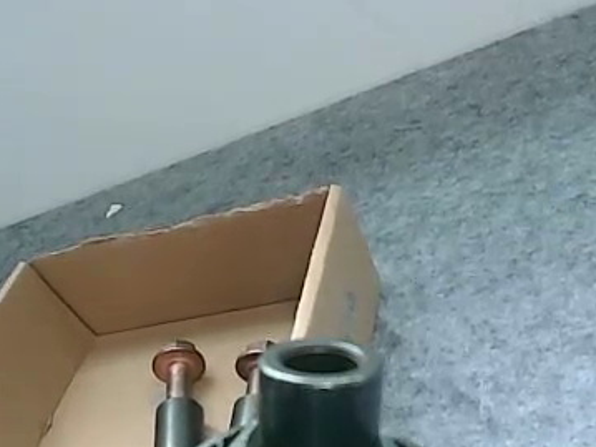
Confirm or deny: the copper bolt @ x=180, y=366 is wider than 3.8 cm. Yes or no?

No.

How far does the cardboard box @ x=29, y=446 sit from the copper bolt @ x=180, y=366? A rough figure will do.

About 8 cm.

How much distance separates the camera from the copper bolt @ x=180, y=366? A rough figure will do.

About 30 cm.

